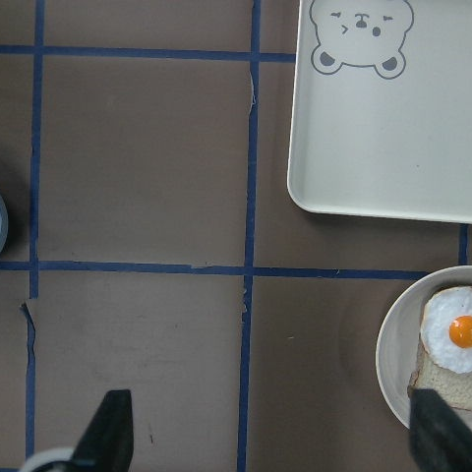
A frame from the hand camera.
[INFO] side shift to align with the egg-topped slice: 23.3 cm right
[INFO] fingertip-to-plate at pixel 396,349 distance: 38.9 cm
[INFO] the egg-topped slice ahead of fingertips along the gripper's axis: 31.5 cm
